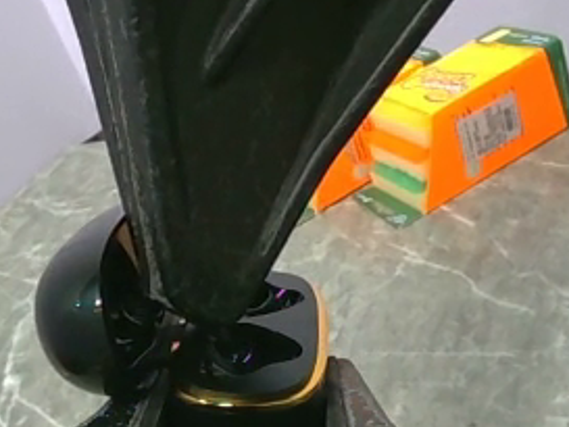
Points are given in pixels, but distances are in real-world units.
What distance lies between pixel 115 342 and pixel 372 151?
0.51 m

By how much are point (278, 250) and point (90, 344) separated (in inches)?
1.18

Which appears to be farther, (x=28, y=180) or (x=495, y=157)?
(x=28, y=180)

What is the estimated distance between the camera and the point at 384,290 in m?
0.51

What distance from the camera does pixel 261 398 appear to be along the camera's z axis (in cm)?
11.0

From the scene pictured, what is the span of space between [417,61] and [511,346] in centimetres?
27.4

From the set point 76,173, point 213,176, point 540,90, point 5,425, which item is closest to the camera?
point 213,176

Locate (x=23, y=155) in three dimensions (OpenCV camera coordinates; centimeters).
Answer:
(-29.1, -6.4, 92.1)

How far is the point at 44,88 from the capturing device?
3.087 ft

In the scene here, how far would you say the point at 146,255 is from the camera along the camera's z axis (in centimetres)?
11.4

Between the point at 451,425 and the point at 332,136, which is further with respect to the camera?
the point at 451,425

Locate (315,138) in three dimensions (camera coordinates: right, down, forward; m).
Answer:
(0.005, -0.011, 0.122)

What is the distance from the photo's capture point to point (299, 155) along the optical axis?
0.12 metres

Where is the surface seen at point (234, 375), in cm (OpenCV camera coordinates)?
(-0.7, 2.3, 11.6)

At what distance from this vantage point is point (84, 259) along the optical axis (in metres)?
0.11

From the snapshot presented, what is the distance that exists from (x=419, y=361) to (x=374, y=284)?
8.7 centimetres

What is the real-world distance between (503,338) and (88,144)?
64.5 cm

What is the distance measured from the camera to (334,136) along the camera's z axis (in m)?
0.12

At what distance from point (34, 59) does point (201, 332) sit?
86.8cm

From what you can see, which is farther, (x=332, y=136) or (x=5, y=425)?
(x=5, y=425)

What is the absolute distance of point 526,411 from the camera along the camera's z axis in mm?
383

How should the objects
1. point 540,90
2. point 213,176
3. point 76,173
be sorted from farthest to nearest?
1. point 76,173
2. point 540,90
3. point 213,176

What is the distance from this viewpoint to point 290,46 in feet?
0.39
